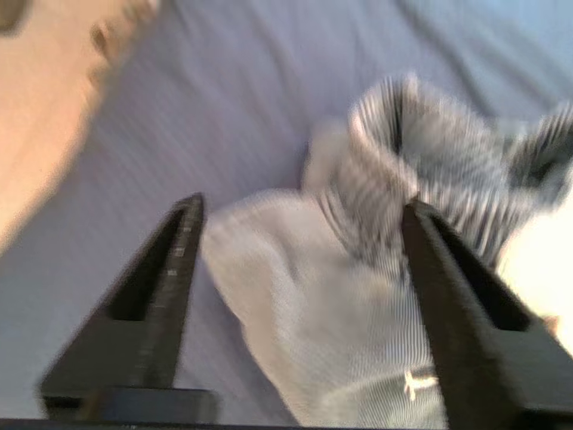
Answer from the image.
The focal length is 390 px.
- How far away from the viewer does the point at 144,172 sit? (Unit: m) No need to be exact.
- Close to 0.28 m.
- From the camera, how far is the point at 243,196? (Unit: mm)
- The point at 243,196 sits about 300 mm away.
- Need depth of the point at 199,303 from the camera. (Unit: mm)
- The camera is 263 mm from the point at 199,303.
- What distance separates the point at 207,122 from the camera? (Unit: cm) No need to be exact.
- It's 31 cm away.
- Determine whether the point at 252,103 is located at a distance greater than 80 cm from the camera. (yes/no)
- No.
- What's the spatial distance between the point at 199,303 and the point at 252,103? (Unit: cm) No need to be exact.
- That's roughly 17 cm.
